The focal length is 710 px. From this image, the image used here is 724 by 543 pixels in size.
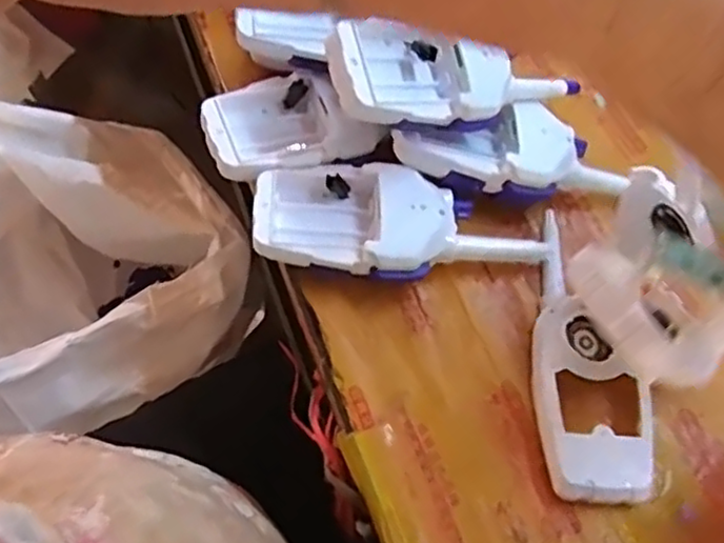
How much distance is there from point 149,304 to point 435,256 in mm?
249

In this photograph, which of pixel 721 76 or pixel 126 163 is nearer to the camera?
pixel 721 76

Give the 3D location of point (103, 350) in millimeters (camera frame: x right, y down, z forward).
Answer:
(-193, 59, 528)

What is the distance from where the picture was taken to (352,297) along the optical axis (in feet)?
1.294

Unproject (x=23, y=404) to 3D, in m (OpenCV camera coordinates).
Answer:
(-0.247, 0.097, 0.516)

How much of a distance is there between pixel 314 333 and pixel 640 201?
0.178 meters

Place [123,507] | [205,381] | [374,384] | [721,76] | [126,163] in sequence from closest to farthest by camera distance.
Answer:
1. [721,76]
2. [123,507]
3. [374,384]
4. [205,381]
5. [126,163]

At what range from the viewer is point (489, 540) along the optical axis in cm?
34.9

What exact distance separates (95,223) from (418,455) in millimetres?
419

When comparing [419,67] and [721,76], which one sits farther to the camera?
[419,67]

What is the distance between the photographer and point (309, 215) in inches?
15.71

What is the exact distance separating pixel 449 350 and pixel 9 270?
0.708 metres

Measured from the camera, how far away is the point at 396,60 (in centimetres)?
38.4

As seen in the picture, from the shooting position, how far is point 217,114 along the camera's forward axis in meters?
0.402

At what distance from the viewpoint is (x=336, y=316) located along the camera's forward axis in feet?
1.274

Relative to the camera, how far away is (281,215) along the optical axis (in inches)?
15.51

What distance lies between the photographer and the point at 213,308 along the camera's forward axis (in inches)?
21.33

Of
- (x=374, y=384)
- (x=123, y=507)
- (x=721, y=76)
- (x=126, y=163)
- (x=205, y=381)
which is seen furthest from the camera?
(x=126, y=163)

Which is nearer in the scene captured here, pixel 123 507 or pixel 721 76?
pixel 721 76

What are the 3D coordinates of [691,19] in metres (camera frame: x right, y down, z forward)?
(0.076, -0.058, 0.164)

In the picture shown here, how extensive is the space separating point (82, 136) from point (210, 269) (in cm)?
21.8

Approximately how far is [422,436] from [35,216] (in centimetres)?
82.9

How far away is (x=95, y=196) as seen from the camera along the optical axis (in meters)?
0.604
